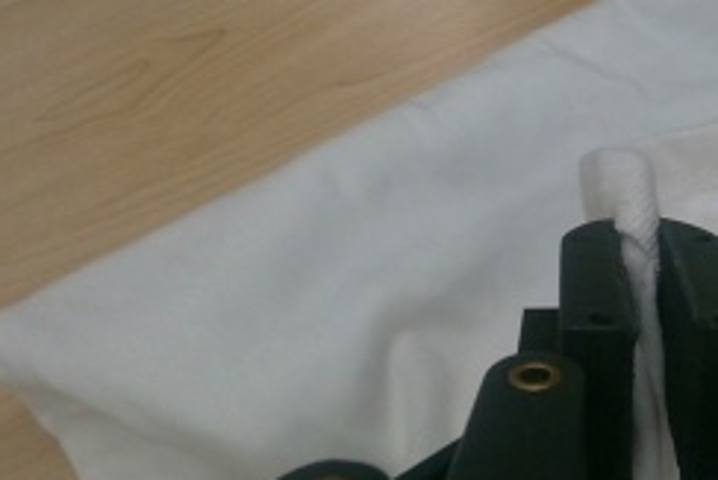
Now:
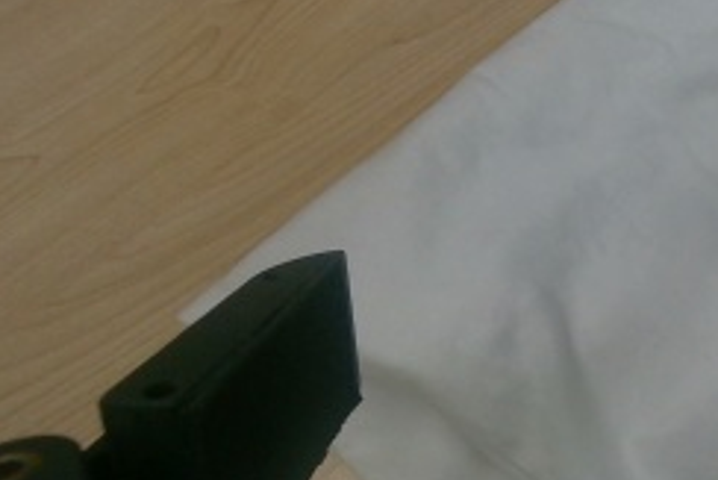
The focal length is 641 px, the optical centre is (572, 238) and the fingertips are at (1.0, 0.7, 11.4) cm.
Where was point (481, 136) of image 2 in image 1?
[398, 164]
